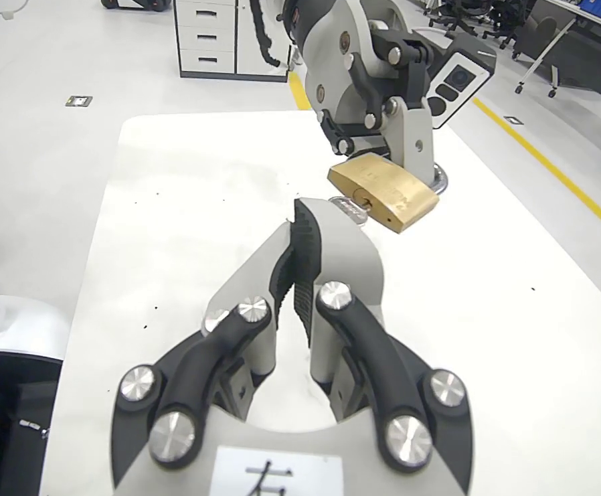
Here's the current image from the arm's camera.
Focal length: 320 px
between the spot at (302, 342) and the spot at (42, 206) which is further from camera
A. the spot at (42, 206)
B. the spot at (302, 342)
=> A.
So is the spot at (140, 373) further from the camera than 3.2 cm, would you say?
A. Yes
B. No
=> A.
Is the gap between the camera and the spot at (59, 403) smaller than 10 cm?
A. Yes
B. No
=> B.
